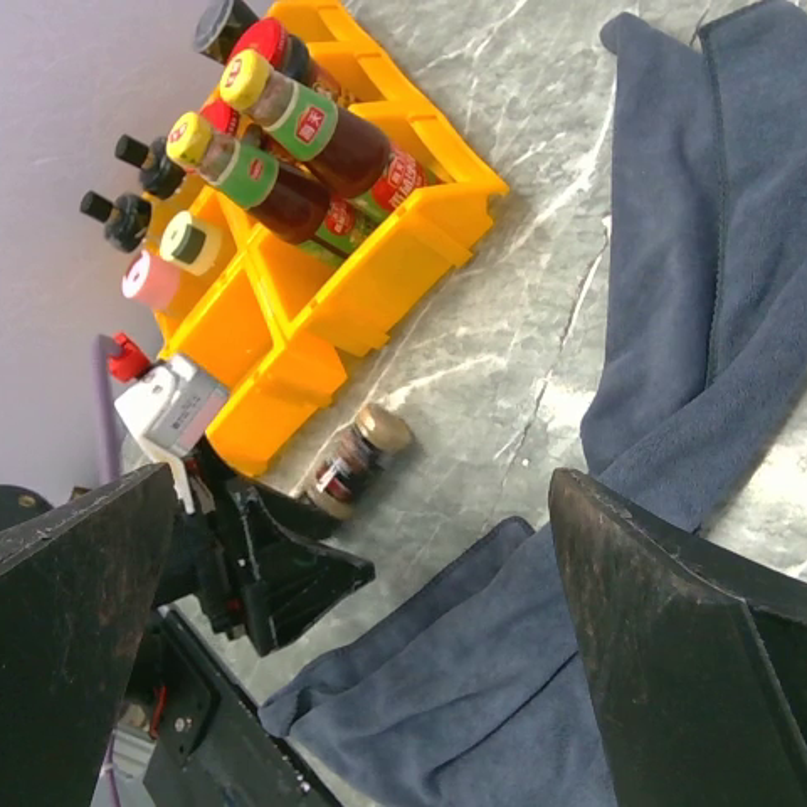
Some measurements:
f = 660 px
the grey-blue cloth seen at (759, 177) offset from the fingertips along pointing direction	0.229 meters
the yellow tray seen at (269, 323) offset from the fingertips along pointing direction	0.276 meters
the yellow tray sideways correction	Left 0.079 meters
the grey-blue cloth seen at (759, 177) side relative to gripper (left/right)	Right
